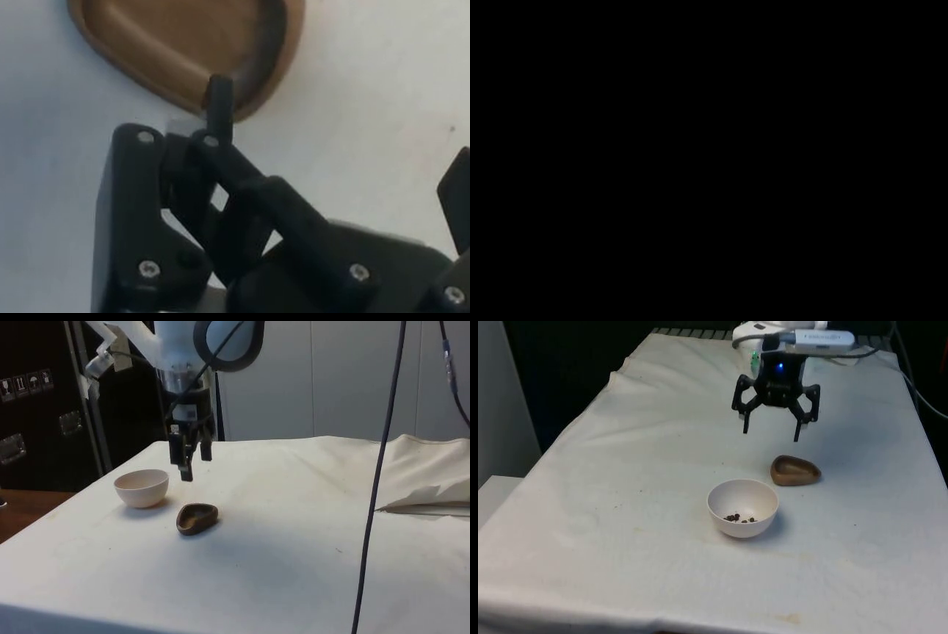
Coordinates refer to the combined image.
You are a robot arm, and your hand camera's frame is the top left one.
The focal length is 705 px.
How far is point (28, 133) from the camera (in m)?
0.339
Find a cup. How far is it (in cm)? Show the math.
Position in the image: (190, 22)
Opposite edges: (68, 4), (298, 43)
Apparent span = √((298 - 68)² + (43 - 4)²) = 233 px
True span ≈ 10.0 cm
Depth = focal length × true span / apparent span = 705 × 10.0 / 233 = 30.3 cm
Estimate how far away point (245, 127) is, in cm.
35.1
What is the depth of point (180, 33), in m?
0.314
